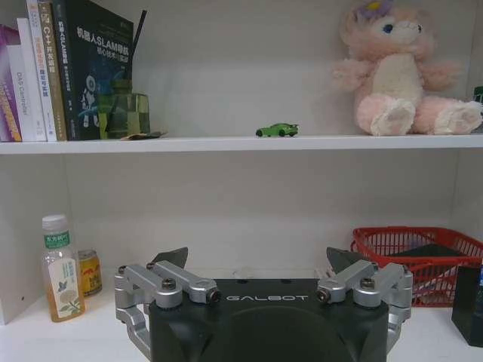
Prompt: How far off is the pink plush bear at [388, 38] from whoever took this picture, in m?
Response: 0.556

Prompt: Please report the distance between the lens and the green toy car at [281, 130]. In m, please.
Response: 0.531

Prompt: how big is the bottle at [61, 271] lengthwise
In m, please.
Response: 0.206

